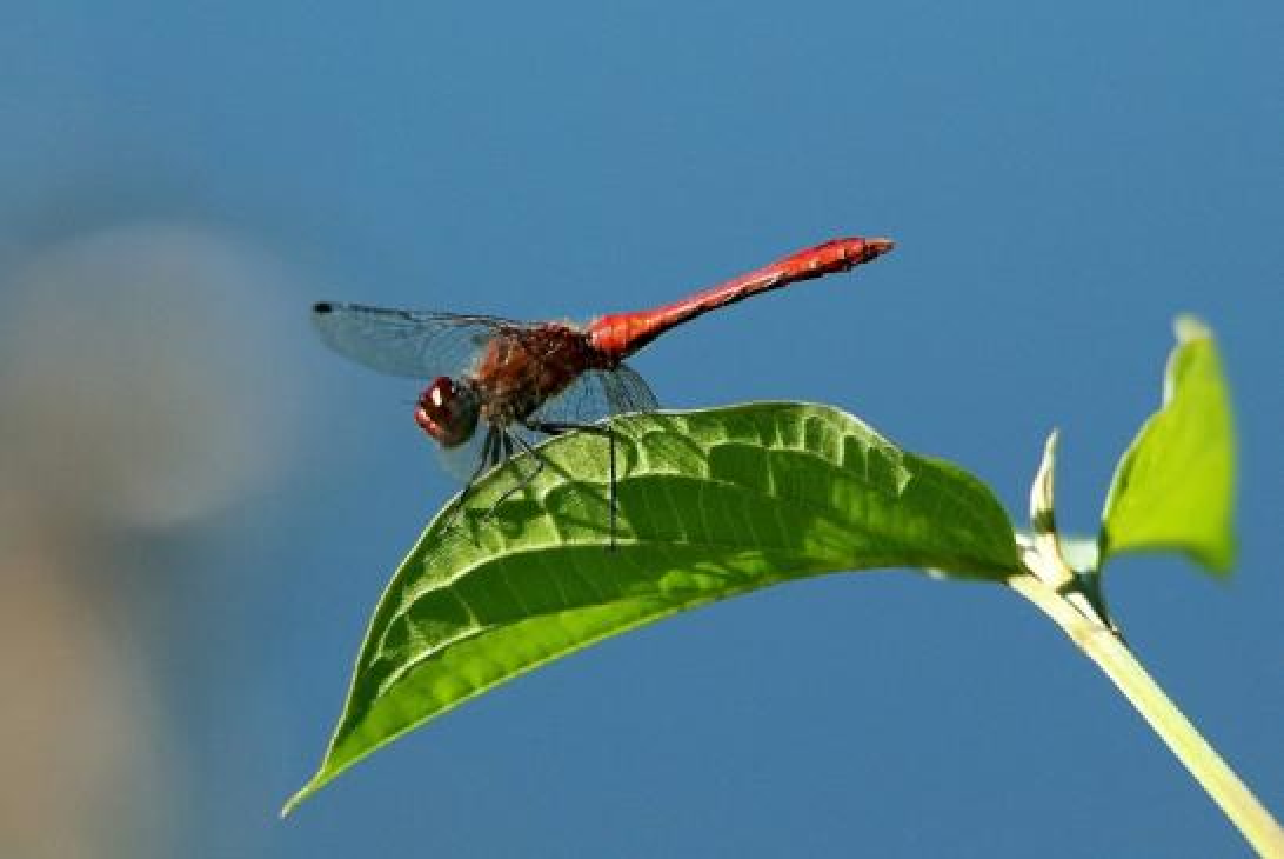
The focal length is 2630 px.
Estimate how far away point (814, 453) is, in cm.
15.6
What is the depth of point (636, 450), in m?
0.158
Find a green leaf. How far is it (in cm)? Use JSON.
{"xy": [659, 558], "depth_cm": 16.0}
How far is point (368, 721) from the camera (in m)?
0.158
